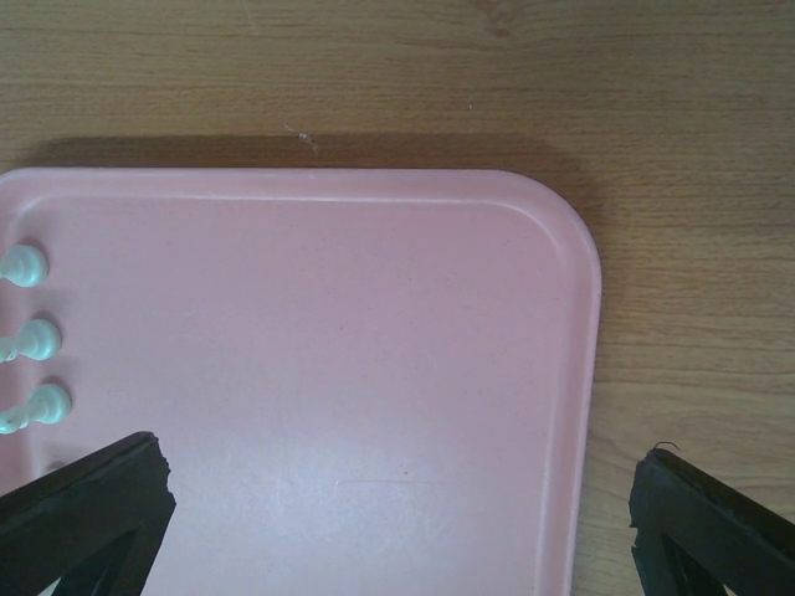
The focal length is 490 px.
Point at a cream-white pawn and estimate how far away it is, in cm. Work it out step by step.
Pixel: (37, 340)
Endpoints: (28, 322), (31, 358)
Size in the image = √((31 − 28)² + (358 − 322)²) = 36 px
Real size ≈ 1.4 cm
Distance = focal length × real size ÷ size in the image = 490 × 1.4 ÷ 36 = 19.1 cm
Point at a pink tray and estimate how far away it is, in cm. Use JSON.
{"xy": [352, 350], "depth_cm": 16.9}
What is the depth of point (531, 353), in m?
0.159
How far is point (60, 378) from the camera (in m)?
0.191
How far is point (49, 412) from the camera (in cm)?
18.6
